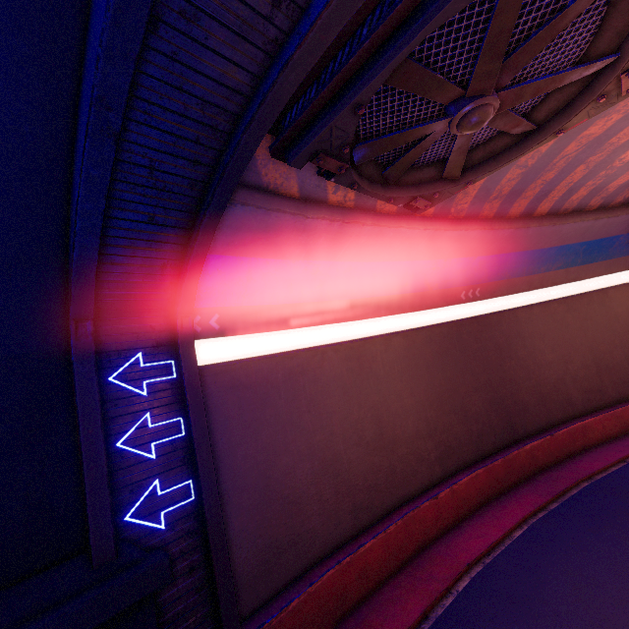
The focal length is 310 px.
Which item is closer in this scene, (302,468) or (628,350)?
(302,468)

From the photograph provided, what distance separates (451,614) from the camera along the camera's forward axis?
8250mm

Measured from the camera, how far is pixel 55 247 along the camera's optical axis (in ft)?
19.7

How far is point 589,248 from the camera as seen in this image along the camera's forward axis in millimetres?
17797

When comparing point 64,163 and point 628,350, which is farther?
point 628,350

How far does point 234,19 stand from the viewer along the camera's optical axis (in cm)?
412

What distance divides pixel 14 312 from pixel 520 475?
60.3ft

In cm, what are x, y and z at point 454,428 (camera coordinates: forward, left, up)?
(1398, -623, -509)

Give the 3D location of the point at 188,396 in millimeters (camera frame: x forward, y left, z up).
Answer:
(7648, 3071, -1996)

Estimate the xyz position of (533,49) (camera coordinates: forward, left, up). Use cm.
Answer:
(531, -369, 447)

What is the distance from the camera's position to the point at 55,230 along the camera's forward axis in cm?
585

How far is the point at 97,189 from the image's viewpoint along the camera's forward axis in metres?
5.21

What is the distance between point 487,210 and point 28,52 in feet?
46.5

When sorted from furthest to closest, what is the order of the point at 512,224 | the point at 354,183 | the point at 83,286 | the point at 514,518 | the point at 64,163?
1. the point at 512,224
2. the point at 514,518
3. the point at 354,183
4. the point at 83,286
5. the point at 64,163

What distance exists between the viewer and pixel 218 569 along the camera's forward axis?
7.03 metres

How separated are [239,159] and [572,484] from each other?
55.7 feet

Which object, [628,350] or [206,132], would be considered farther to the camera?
[628,350]

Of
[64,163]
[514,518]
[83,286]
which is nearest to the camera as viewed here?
[64,163]

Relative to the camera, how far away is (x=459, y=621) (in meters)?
8.00

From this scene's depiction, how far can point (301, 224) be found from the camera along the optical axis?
8781mm

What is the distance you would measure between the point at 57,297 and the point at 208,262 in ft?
10.6

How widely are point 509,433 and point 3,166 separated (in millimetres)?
19353

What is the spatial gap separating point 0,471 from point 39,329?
253 centimetres
